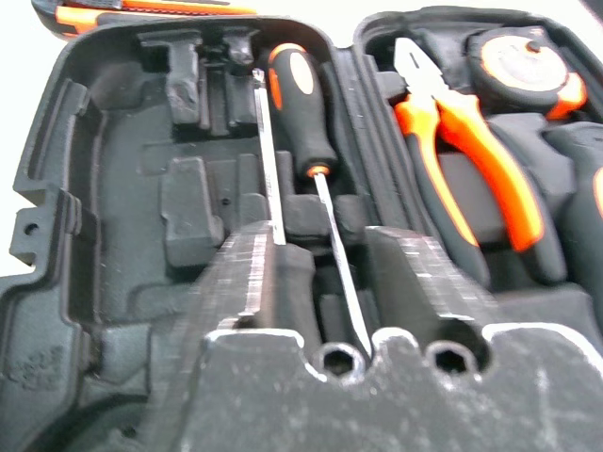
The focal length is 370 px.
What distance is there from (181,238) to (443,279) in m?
0.100

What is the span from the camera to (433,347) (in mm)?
62

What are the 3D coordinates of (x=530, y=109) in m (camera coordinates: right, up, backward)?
(0.121, 0.059, -0.195)

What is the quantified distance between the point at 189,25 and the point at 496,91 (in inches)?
6.52

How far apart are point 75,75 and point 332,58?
0.421 feet

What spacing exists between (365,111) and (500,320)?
0.427 feet

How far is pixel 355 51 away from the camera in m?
0.198

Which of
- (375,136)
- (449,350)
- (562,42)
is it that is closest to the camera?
(449,350)

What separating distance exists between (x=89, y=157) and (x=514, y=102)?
8.36 inches

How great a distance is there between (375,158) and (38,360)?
14.4 cm

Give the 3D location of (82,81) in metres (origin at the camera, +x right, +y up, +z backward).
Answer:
(-0.108, 0.070, -0.186)

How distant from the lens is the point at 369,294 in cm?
14.2

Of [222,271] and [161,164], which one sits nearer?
[222,271]

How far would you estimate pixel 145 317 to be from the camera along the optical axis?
14.2cm

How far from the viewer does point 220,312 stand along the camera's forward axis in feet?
0.231

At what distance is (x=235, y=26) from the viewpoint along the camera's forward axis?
205 mm

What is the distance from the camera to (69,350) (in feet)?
0.396

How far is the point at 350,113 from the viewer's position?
0.579ft

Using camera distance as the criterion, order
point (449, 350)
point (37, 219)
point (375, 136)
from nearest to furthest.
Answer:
point (449, 350) < point (37, 219) < point (375, 136)

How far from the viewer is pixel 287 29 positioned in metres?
0.206

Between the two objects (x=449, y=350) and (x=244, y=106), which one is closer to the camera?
(x=449, y=350)

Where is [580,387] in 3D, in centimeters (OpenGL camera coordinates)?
(3.8, -2.2, -5.1)
